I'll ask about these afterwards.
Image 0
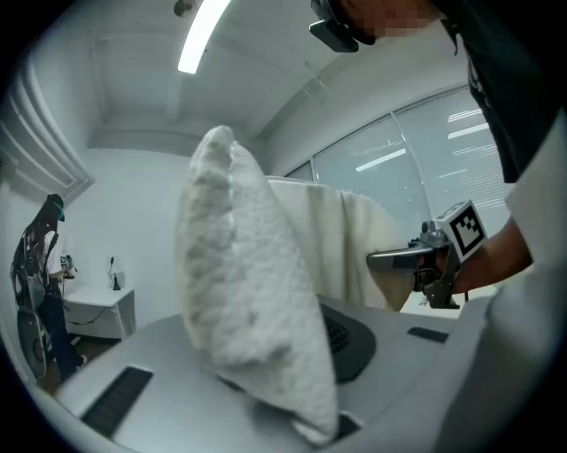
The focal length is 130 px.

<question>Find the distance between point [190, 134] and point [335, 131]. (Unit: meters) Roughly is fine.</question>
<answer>2.4 metres</answer>
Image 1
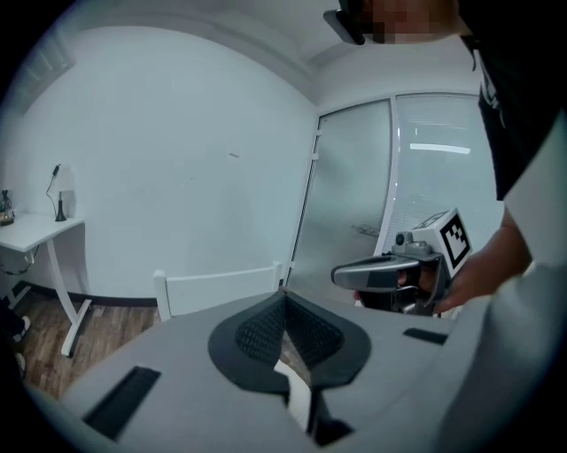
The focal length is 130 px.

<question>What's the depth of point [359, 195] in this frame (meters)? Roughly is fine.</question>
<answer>1.2 metres</answer>
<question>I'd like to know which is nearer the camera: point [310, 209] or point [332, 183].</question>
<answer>Point [332, 183]</answer>
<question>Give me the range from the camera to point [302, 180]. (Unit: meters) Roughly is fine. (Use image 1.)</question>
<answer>1.6 metres</answer>
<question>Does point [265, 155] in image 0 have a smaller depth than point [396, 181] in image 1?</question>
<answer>No</answer>
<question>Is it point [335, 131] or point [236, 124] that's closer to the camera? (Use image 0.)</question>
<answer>Point [335, 131]</answer>
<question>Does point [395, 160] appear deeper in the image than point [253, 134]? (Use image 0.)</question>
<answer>No</answer>
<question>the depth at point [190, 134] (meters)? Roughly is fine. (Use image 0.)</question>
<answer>1.8 metres</answer>
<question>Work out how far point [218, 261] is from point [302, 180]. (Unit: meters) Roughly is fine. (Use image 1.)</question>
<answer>1.3 metres</answer>
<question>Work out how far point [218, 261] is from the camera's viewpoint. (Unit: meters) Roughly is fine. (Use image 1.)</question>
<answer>1.2 metres</answer>
